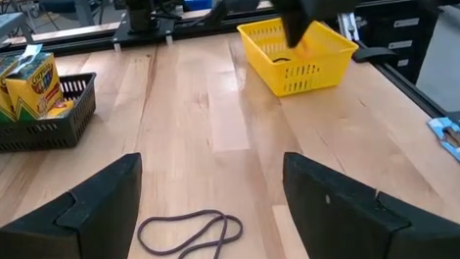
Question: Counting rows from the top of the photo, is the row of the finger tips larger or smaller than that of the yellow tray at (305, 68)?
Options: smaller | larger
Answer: larger

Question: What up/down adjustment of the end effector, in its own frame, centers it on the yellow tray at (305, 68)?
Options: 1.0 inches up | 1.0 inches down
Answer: 1.0 inches down

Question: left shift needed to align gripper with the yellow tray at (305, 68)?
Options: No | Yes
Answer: No

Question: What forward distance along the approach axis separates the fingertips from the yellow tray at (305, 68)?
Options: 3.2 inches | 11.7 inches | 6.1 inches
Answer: 11.7 inches

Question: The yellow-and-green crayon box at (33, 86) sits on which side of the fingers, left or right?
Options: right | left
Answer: left

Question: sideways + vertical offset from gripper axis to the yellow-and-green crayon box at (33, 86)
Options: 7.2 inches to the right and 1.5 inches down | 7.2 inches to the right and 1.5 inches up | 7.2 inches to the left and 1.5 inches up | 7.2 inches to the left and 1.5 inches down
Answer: 7.2 inches to the left and 1.5 inches down

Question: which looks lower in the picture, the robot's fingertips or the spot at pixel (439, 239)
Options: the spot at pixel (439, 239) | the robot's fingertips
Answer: the spot at pixel (439, 239)

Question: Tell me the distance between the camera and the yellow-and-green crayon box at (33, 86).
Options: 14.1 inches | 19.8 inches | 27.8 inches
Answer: 14.1 inches

